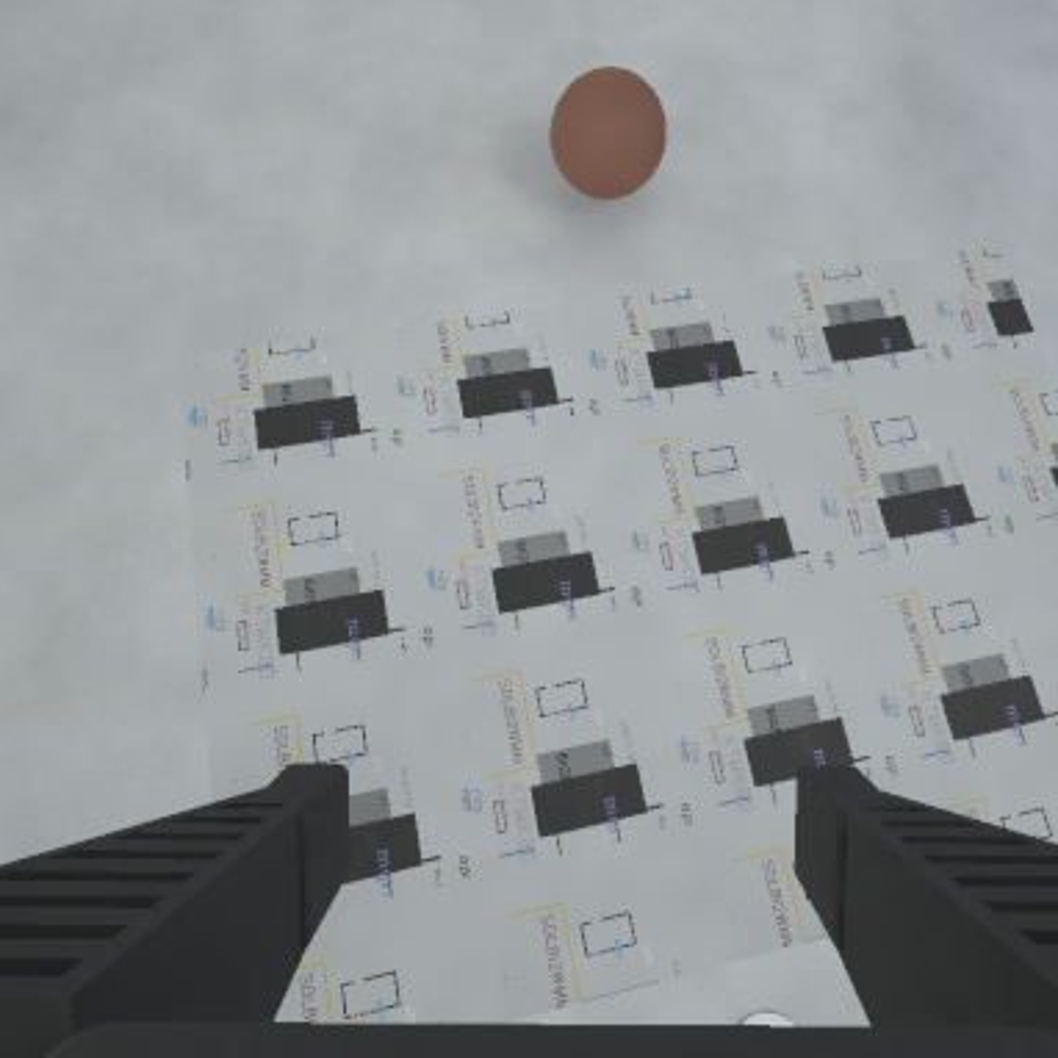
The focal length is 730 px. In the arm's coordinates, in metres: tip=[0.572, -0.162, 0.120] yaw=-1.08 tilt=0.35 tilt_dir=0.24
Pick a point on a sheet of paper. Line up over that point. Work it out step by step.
Sheet of paper: at (660, 619)
Spot straight below the gripper: (540, 772)
Offset right in the picture ≈ 0.037 m
Offset up in the picture ≈ 0.045 m
Picture right, in the arm's axes = (cos(yaw), sin(yaw)) = (cos(-1.08), sin(-1.08)) = (0.471, -0.882)
Picture up, in the arm's axes = (-sin(yaw), cos(yaw)) = (0.882, 0.471)
Move = offset right × picture right + offset up × picture up = 0.037 × (0.471, -0.882) + 0.045 × (0.882, 0.471) = (0.057, -0.011) m
Target = tip + move = (0.572, -0.162) + (0.057, -0.011) = (0.629, -0.173) m
Distance to move = √(0.057² + (-0.011)²) = 0.058 m
Lined up to begin with (within 0.02 m)? 0.058 ≥ 0.02, so no
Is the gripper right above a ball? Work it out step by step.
Ball: at (607, 134)
Spot straight below the gripper: (540, 772)
Offset right in the picture ≈ 0.018 m
Offset up in the picture ≈ 0.195 m
Picture right, in the arm's axes = (cos(yaw), sin(yaw)) = (cos(-1.08), sin(-1.08)) = (0.471, -0.882)
Picture up, in the arm's axes = (-sin(yaw), cos(yaw)) = (0.882, 0.471)
Move = offset right × picture right + offset up × picture up = 0.018 × (0.471, -0.882) + 0.195 × (0.882, 0.471) = (0.180, 0.076) m
Target = tip + move = (0.572, -0.162) + (0.180, 0.076) = (0.752, -0.086) m
Distance to move = √(0.180² + 0.076²) = 0.195 m
Lined up (within 0.02 m)? 0.195 ≥ 0.02, so no
